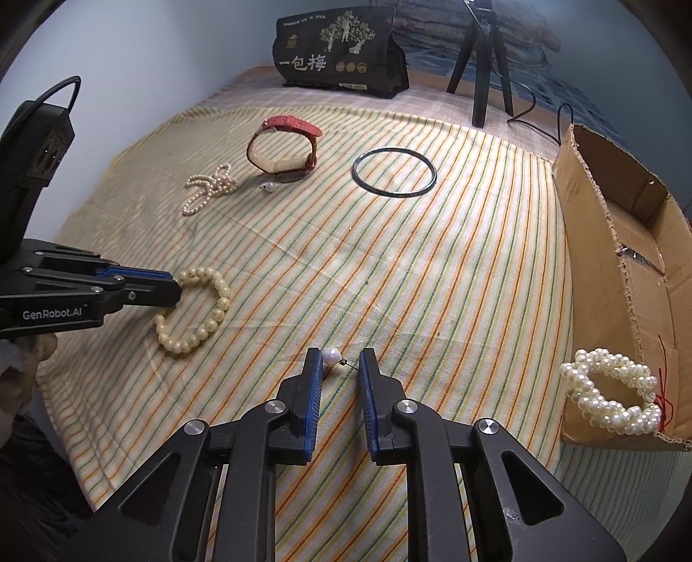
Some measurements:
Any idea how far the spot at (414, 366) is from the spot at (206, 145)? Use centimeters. That's roughly 34.0 cm.
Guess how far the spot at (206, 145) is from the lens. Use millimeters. Somewhere near 275 mm.
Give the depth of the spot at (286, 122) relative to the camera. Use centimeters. Roughly 16.9 cm.
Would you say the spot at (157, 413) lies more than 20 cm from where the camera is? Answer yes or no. no
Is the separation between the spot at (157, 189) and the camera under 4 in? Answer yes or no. no
